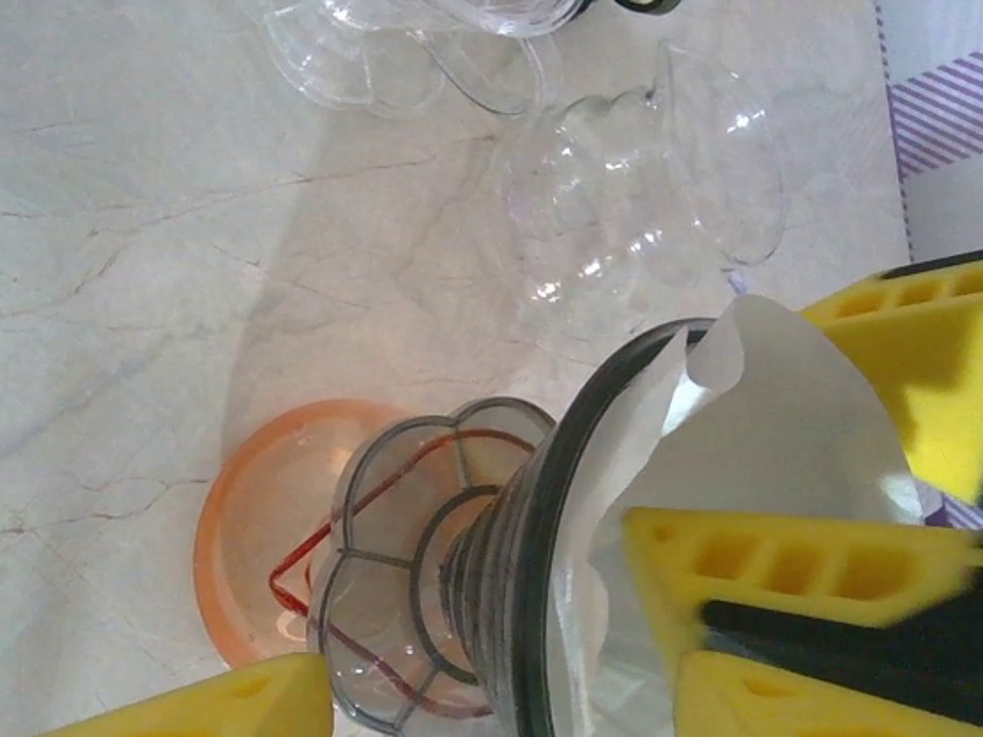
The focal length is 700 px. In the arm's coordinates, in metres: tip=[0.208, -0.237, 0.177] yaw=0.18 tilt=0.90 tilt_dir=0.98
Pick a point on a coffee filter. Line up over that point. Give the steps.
Coffee filter: at (773, 425)
Spot straight below the gripper: (502, 689)
Offset right in the image ≈ 0.056 m
Offset up in the image ≈ 0.040 m
Image right, in the arm's axes = (cos(yaw), sin(yaw)) = (cos(0.18), sin(0.18)) = (0.984, 0.179)
Image up, in the arm's axes = (-sin(yaw), cos(yaw)) = (-0.179, 0.984)
Move = offset right * image right + offset up * image up = 0.056 * (0.984, 0.179) + 0.040 * (-0.179, 0.984) = (0.048, 0.049) m
New position = tip + move = (0.208, -0.237) + (0.048, 0.049) = (0.256, -0.188) m
Distance to move = sqrt(0.048^2 + 0.049^2) = 0.069 m
Lined up to begin with (within 0.02 m)? 0.069 >= 0.02, so no
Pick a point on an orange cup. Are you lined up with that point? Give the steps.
Orange cup: at (243, 548)
Spot straight below the gripper: (502, 689)
Offset right in the image ≈ 0.024 m, after correcting for the viewing angle (in raw pixels, the point is left of the landing spot)
Offset up in the image ≈ 0.015 m
Image right, in the arm's axes = (cos(yaw), sin(yaw)) = (cos(0.18), sin(0.18)) = (0.984, 0.179)
Image up, in the arm's axes = (-sin(yaw), cos(yaw)) = (-0.179, 0.984)
Move = offset right * image right + offset up * image up = 0.024 * (0.984, 0.179) + 0.015 * (-0.179, 0.984) = (0.021, 0.019) m
New position = tip + move = (0.208, -0.237) + (0.021, 0.019) = (0.229, -0.218) m
Distance to move = sqrt(0.021^2 + 0.019^2) = 0.028 m
Lined up (within 0.02 m)? 0.028 >= 0.02, so no
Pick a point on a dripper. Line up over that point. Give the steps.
Dripper: at (455, 584)
Spot straight below the gripper: (502, 689)
Offset right in the image ≈ 0.030 m, after correcting for the viewing angle (in raw pixels, the point is left of the landing spot)
Offset up in the image ≈ 0.010 m
Image right, in the arm's axes = (cos(yaw), sin(yaw)) = (cos(0.18), sin(0.18)) = (0.984, 0.179)
Image up, in the arm's axes = (-sin(yaw), cos(yaw)) = (-0.179, 0.984)
Move = offset right * image right + offset up * image up = 0.030 * (0.984, 0.179) + 0.010 * (-0.179, 0.984) = (0.028, 0.015) m
New position = tip + move = (0.208, -0.237) + (0.028, 0.015) = (0.236, -0.222) m
Distance to move = sqrt(0.028^2 + 0.015^2) = 0.032 m
Lined up to begin with (within 0.02 m)? 0.032 >= 0.02, so no
